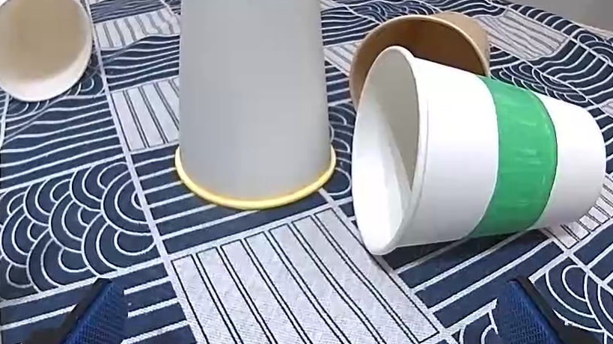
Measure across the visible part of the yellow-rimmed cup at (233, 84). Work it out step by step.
Real size ≈ 5.8 cm
Edge pixels: (180, 84), (325, 84)
Size in pixels = 325 - 180 = 145 px
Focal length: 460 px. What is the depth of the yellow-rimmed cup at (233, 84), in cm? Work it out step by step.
Distance = focal length · real size / size in pixels = 460 · 5.8 / 145 = 18.4 cm
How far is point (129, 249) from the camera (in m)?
0.171
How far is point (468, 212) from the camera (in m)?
0.143
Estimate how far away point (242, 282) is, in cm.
16.1
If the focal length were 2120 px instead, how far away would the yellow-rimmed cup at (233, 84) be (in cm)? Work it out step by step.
Distance = focal length · real size / size in pixels = 2120 · 5.8 / 145 = 84.8 cm
